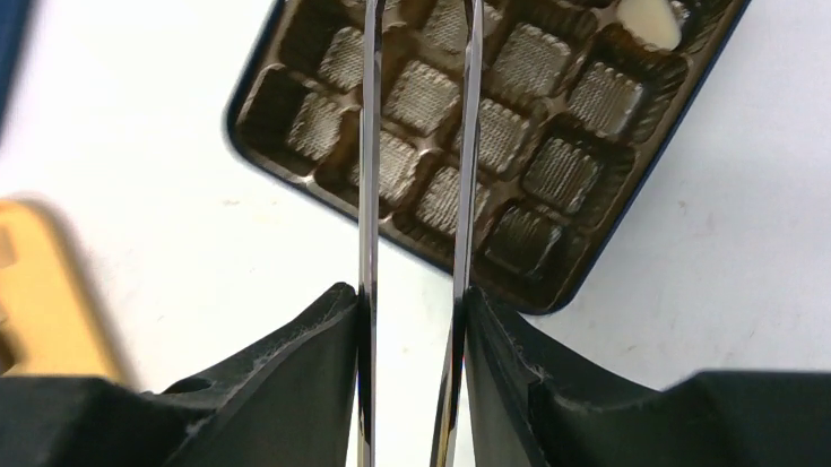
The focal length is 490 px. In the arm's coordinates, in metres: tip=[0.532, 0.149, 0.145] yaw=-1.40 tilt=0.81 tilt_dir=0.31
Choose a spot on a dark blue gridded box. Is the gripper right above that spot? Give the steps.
Dark blue gridded box: at (588, 94)
Where the gripper would land: (437, 260)
Error right in the picture: about 0.074 m
Error up in the picture: about 0.083 m
Picture right, in the arm's axes = (cos(yaw), sin(yaw)) = (cos(-1.40), sin(-1.40)) = (0.170, -0.985)
Picture up, in the arm's axes = (-sin(yaw), cos(yaw)) = (0.985, 0.170)
Move = error right * picture right + error up * picture up = 0.074 * (0.170, -0.985) + 0.083 * (0.985, 0.170) = (0.094, -0.059) m
New position = tip + move = (0.532, 0.149) + (0.094, -0.059) = (0.626, 0.090) m
Distance to move = sqrt(0.094^2 + (-0.059)^2) = 0.111 m
Lined up (within 0.02 m)? 0.111 >= 0.02, so no
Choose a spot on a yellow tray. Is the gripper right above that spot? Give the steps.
Yellow tray: at (55, 335)
Where the gripper would land: (437, 260)
Error right in the picture: about -0.256 m
Error up in the picture: about -0.062 m
Picture right, in the arm's axes = (cos(yaw), sin(yaw)) = (cos(-1.40), sin(-1.40)) = (0.170, -0.985)
Picture up, in the arm's axes = (-sin(yaw), cos(yaw)) = (0.985, 0.170)
Move = error right * picture right + error up * picture up = -0.256 * (0.170, -0.985) + (-0.062) * (0.985, 0.170) = (-0.105, 0.242) m
New position = tip + move = (0.532, 0.149) + (-0.105, 0.242) = (0.427, 0.391) m
Distance to move = sqrt((-0.105)^2 + 0.242^2) = 0.264 m
Lined up (within 0.02 m)? 0.264 >= 0.02, so no
